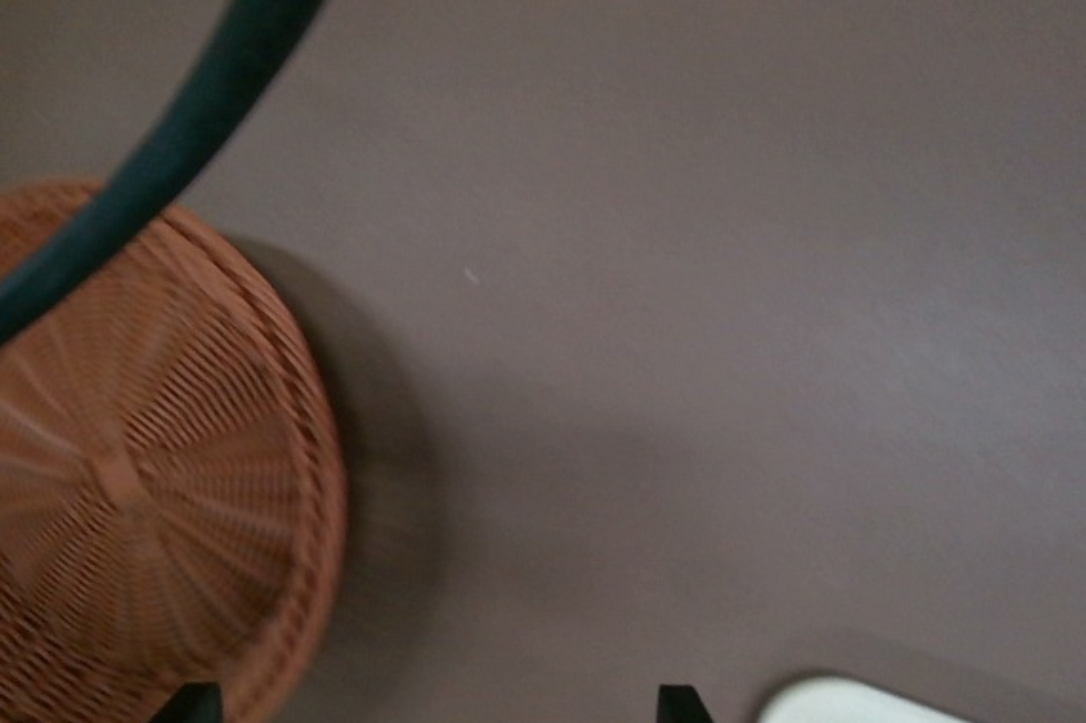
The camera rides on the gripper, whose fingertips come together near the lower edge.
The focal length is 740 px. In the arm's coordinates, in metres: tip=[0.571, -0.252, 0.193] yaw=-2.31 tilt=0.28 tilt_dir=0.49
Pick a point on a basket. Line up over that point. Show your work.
Basket: at (118, 496)
Spot straight below the gripper: (579, 538)
Offset right in the image ≈ -0.246 m
Offset up in the image ≈ 0.017 m
Image right, in the arm's axes = (cos(yaw), sin(yaw)) = (cos(-2.31), sin(-2.31)) = (-0.674, -0.739)
Image up, in the arm's axes = (-sin(yaw), cos(yaw)) = (0.739, -0.674)
Move = offset right × image right + offset up × image up = -0.246 × (-0.674, -0.739) + 0.017 × (0.739, -0.674) = (0.178, 0.170) m
Goal = tip + move = (0.571, -0.252) + (0.178, 0.170) = (0.749, -0.082) m
Distance to move = √(0.178² + 0.170²) = 0.246 m
Lined up before moving (within 0.02 m)? 0.246 ≥ 0.02, so no
